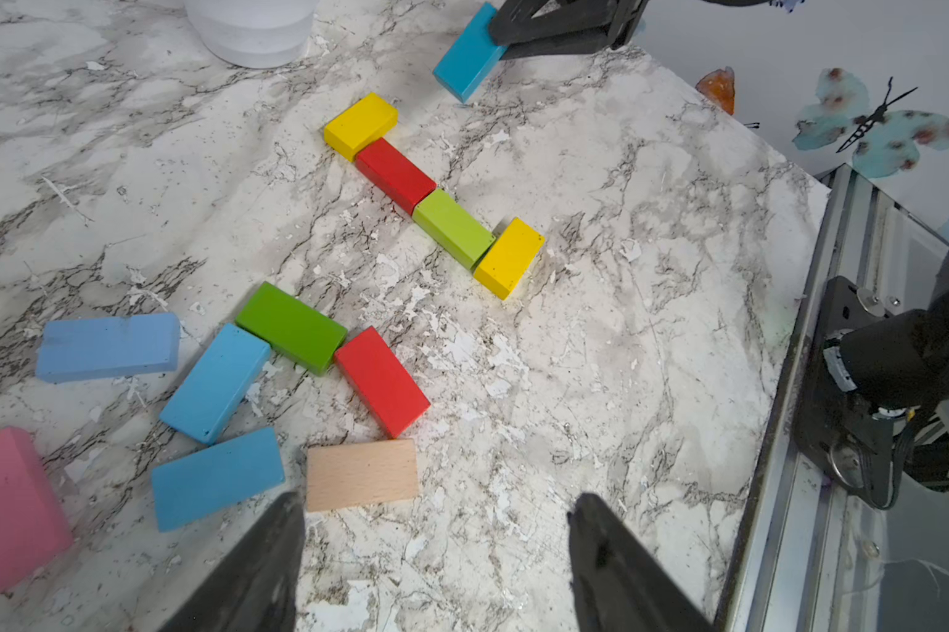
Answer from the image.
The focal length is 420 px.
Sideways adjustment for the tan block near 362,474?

left: 39 millimetres

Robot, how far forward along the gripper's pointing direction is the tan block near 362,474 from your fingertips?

93 millimetres

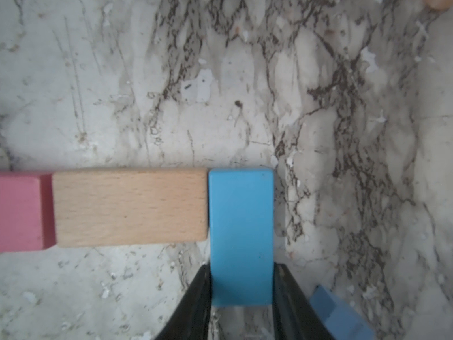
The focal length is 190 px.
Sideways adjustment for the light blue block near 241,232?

right: 1 millimetre

